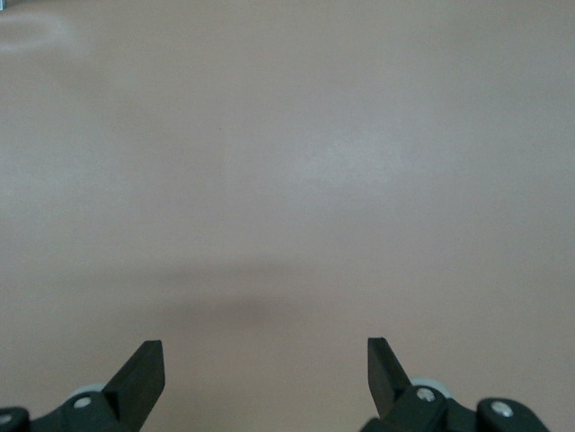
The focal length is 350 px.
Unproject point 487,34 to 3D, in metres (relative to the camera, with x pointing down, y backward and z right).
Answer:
(-0.335, -0.632, 0.363)

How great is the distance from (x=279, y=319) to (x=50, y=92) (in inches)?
24.38

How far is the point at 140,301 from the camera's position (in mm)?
669

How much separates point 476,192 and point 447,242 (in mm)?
108

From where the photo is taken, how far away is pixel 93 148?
0.664 m

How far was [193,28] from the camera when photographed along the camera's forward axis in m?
0.649

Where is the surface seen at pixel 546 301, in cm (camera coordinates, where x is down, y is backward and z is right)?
(15.7, -64.7, 48.3)

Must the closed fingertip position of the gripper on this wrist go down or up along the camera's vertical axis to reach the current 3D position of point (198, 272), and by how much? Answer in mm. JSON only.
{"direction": "down", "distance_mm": 45}

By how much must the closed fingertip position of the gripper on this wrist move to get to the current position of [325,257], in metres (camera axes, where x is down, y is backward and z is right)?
(0.016, -0.493, 0.078)

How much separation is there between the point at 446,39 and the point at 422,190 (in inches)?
11.06

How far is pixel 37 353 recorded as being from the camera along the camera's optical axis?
0.680 m

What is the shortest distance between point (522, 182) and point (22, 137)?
0.954m

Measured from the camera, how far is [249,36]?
64.6 cm

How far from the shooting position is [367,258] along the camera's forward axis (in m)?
0.655

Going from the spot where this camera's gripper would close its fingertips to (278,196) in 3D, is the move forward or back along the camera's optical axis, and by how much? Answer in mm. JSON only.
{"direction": "forward", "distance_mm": 494}

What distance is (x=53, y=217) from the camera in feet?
2.197

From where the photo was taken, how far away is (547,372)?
652 mm

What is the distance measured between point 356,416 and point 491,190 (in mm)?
499

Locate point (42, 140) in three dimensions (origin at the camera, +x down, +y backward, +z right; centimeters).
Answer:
(-14.8, -66.6, -47.8)

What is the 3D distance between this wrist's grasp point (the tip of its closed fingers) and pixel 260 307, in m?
0.514

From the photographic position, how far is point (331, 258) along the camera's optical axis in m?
0.657

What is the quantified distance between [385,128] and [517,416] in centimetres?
60.5
